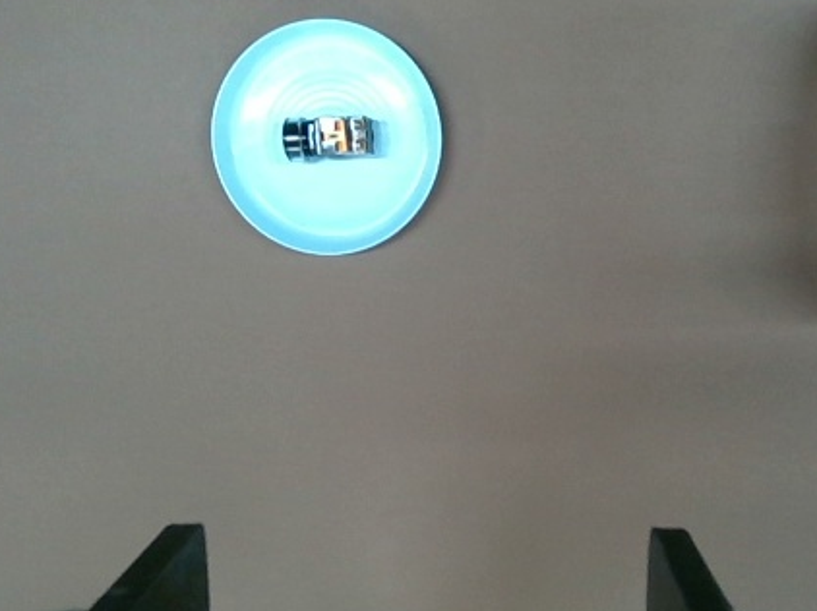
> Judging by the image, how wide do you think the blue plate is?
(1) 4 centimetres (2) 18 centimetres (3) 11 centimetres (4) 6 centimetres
(2)
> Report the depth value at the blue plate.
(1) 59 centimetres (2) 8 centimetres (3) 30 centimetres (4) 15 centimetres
(1)
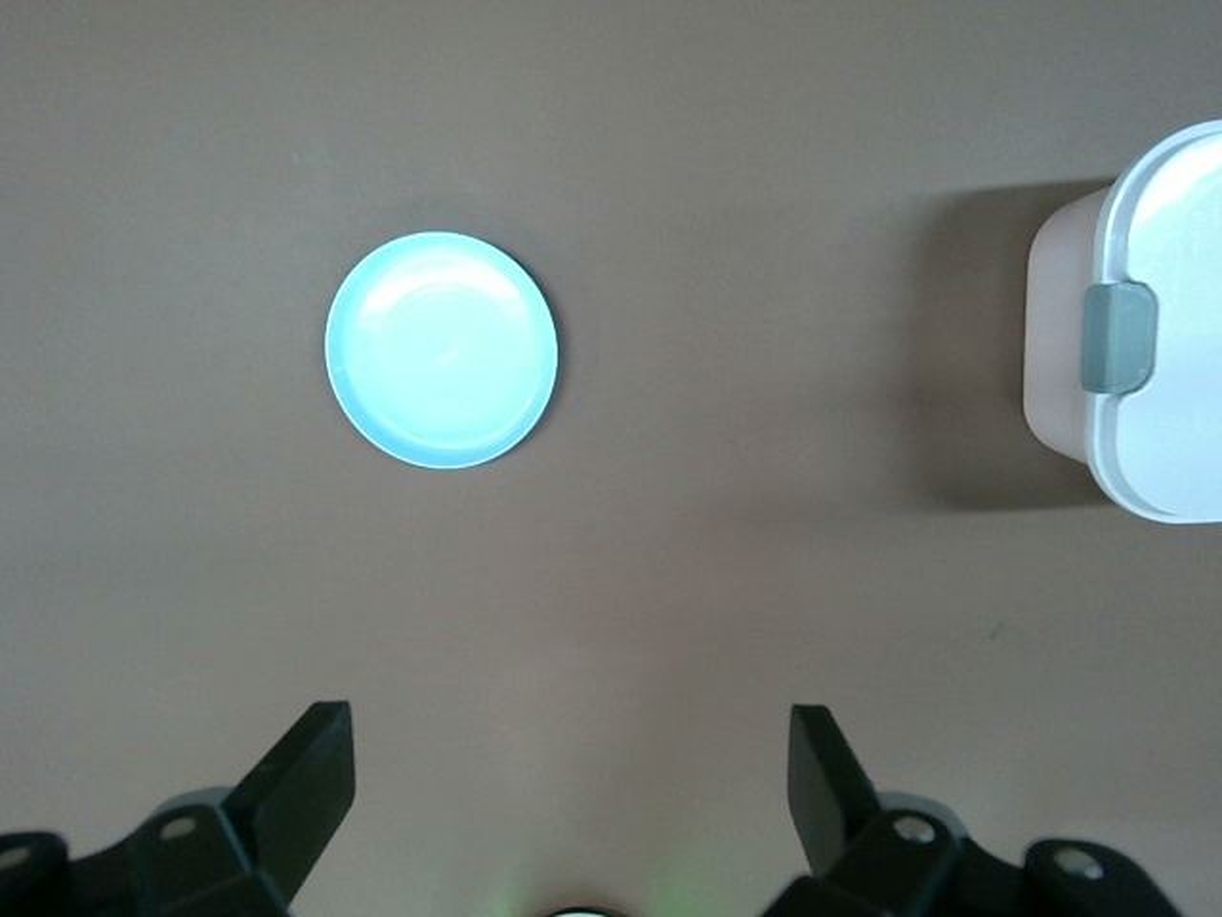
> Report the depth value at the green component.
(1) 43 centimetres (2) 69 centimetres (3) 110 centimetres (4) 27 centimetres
(1)
